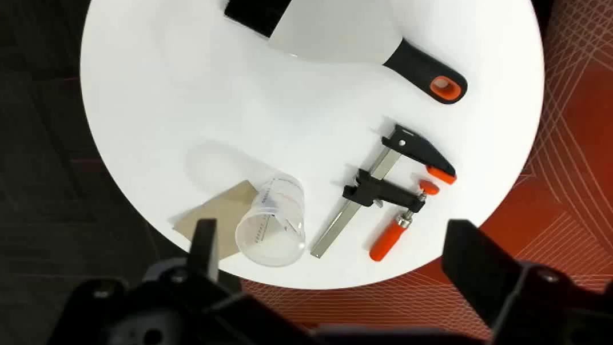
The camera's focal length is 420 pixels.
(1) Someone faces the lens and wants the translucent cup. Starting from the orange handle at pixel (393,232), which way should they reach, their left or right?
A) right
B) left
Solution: A
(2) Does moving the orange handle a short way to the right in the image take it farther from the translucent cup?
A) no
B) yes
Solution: B
